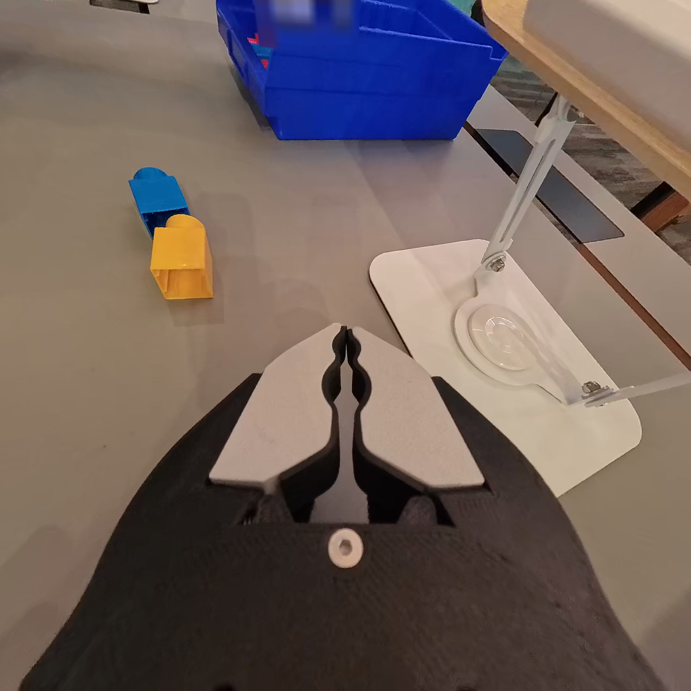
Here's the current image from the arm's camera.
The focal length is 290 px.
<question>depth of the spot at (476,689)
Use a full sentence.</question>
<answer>The spot at (476,689) sits 3.7 cm from the camera.</answer>
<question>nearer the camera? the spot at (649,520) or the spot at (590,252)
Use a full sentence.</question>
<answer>Between the spot at (590,252) and the spot at (649,520), the nearer to the camera turns out to be the spot at (649,520).</answer>
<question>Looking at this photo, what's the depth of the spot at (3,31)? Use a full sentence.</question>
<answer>From the viewpoint of this photo, the spot at (3,31) is 32.4 cm away.</answer>
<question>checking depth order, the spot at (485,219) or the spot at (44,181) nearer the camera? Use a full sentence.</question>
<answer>When the spot at (485,219) and the spot at (44,181) are compared by distance to the camera, the closer is the spot at (44,181).</answer>
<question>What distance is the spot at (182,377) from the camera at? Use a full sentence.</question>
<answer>Measured from the camera, the spot at (182,377) is 18.3 cm away.</answer>
